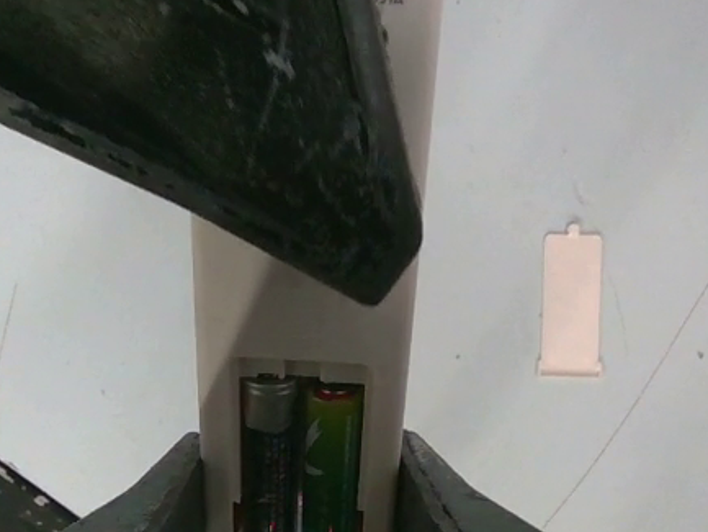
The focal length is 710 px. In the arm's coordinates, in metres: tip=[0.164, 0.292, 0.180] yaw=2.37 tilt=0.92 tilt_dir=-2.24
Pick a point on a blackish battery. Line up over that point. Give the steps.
Blackish battery: pixel (267, 390)
Going straight down, the gripper lands at: (302, 448)
Gap right in the picture: about 0.000 m
Gap up in the picture: about 0.013 m
Picture right, in the arm's axes = (cos(yaw), sin(yaw)) = (cos(2.37), sin(2.37)) = (-0.717, 0.697)
Picture up, in the arm's axes = (-sin(yaw), cos(yaw)) = (-0.697, -0.717)
Move = gap right * picture right + gap up * picture up = 0.000 * (-0.717, 0.697) + 0.013 * (-0.697, -0.717) = (-0.009, -0.009) m
Goal = tip + move = (0.164, 0.292) + (-0.009, -0.009) = (0.155, 0.283) m
Length of the move = sqrt((-0.009)^2 + (-0.009)^2) = 0.013 m
Lined up already (within 0.02 m)? 0.013 < 0.02, so yes
